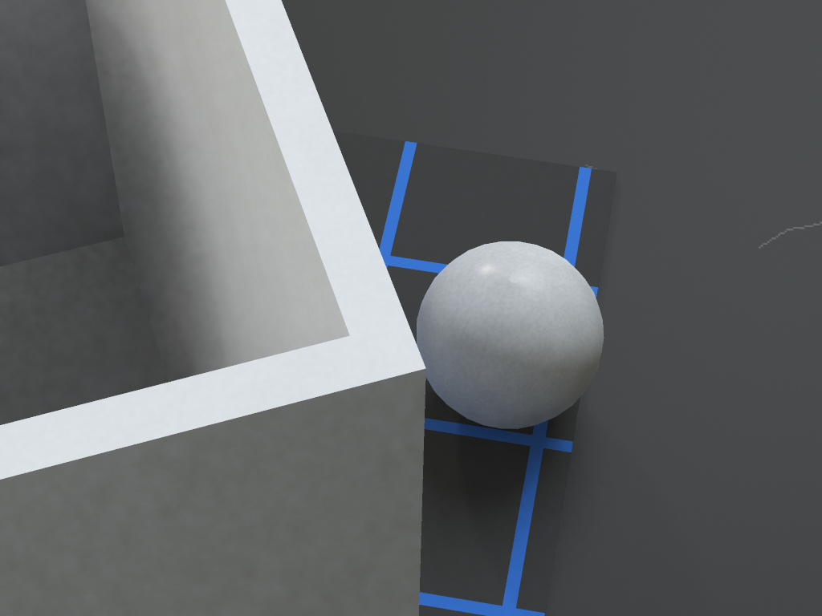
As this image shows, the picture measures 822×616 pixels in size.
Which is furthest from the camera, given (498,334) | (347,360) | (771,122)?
(771,122)

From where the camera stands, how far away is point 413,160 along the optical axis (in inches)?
19.74

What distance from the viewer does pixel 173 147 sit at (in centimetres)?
32.2

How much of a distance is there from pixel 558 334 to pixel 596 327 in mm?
12

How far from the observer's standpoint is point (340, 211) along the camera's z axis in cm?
21.2

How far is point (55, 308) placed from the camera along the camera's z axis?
18.55 inches

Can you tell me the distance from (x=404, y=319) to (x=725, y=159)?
31.3cm

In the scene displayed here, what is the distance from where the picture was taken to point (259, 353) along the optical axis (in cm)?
28.0

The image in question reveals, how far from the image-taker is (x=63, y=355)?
46.4 centimetres

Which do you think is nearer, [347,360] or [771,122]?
[347,360]

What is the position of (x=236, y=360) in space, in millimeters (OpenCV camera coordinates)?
(-26, 8, 311)

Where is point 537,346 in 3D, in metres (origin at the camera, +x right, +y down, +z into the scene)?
(0.026, 0.008, 0.428)

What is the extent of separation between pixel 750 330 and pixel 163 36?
0.214m

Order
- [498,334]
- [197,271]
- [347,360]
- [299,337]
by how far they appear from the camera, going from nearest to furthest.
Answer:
[347,360] < [299,337] < [197,271] < [498,334]

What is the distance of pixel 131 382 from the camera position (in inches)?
18.10

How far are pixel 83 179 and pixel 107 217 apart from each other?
1.6cm

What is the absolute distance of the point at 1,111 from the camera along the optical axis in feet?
1.437

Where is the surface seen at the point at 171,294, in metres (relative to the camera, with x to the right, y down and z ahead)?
(-0.045, -0.002, 0.396)

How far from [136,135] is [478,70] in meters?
0.156

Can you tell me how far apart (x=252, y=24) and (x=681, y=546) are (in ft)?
0.796

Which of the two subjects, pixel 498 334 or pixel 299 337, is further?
pixel 498 334

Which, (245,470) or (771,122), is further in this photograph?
(771,122)

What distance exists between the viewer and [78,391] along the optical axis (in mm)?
458
